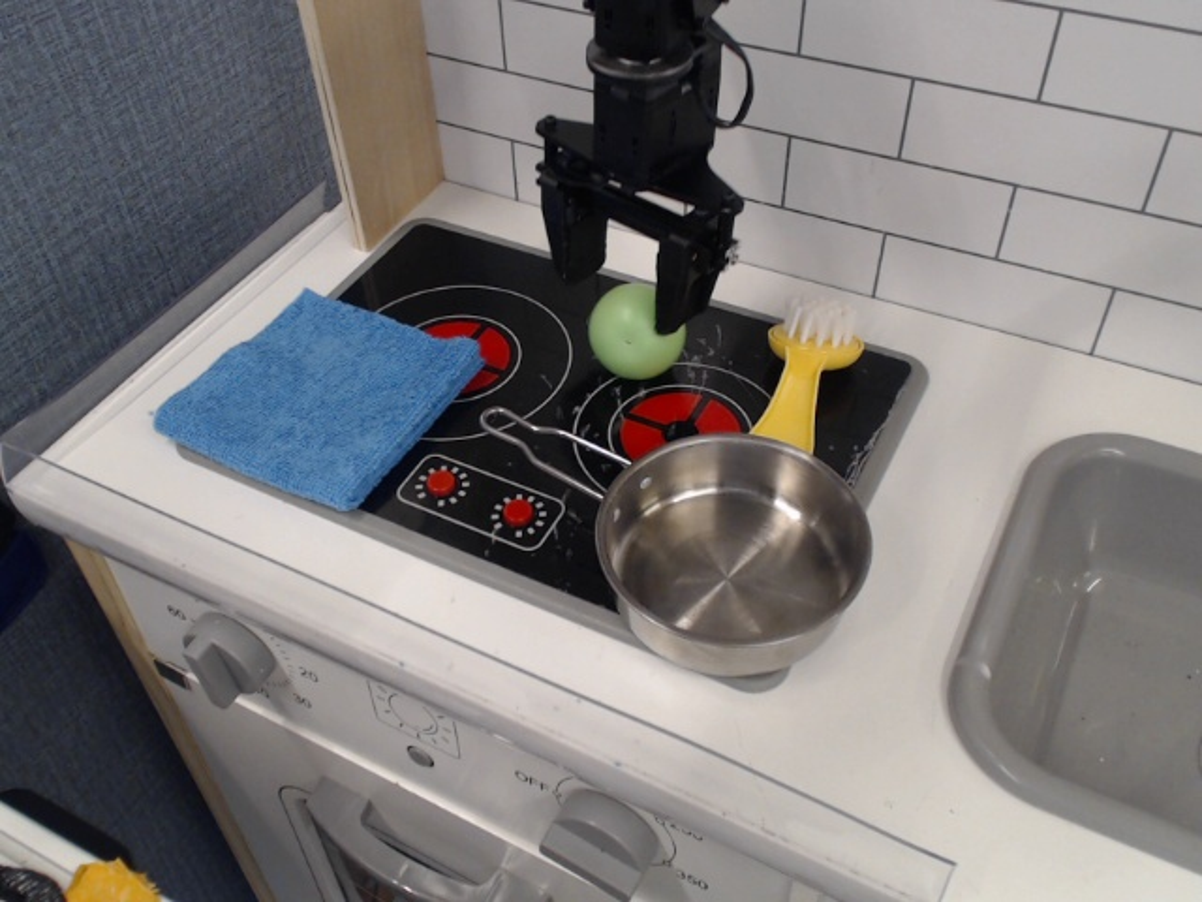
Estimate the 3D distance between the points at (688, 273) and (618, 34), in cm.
9.3
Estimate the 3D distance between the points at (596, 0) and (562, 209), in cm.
9.3
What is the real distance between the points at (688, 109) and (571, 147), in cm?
5.1
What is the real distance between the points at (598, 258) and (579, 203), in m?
0.04
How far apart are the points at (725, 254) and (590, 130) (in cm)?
8.3
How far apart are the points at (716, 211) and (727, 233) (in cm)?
1.3
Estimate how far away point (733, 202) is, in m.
0.43
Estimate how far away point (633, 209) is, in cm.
46.4
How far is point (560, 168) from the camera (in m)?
0.48
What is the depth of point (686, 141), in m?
0.45
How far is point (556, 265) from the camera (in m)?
0.50
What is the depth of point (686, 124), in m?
0.45
